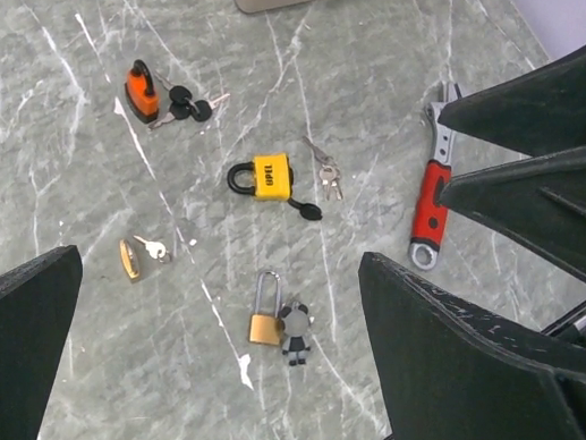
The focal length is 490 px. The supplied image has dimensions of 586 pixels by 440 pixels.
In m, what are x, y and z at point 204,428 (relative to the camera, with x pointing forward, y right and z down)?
(0.442, -0.081, 0.188)

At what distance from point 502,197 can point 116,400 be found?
36.4 cm

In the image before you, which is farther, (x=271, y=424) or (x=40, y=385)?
(x=271, y=424)

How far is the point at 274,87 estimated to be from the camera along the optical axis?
0.568 m

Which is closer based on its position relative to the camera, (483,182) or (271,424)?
(483,182)

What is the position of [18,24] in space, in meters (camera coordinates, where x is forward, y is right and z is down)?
(0.483, -0.292, -0.208)

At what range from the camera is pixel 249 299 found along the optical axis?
489 mm

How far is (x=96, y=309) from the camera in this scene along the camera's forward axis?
0.436m

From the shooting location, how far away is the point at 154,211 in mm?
480

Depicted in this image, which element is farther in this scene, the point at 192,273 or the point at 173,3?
the point at 173,3

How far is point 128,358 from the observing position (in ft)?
1.426

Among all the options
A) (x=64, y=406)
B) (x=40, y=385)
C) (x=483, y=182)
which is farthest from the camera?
(x=64, y=406)

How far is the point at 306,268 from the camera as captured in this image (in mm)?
519

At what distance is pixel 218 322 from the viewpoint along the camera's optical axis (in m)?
0.472

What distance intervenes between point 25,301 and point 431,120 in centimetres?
59.0

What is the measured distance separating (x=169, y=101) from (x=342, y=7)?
0.275 meters

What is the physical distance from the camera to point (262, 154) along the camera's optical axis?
1.765 feet

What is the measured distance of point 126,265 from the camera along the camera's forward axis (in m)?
0.447

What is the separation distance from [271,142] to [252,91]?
0.215 ft

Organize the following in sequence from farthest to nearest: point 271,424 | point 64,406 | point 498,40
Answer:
1. point 498,40
2. point 271,424
3. point 64,406

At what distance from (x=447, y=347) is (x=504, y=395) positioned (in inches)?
0.73

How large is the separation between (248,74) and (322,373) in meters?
0.337

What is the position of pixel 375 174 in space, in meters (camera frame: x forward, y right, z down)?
(0.581, 0.094, -0.054)
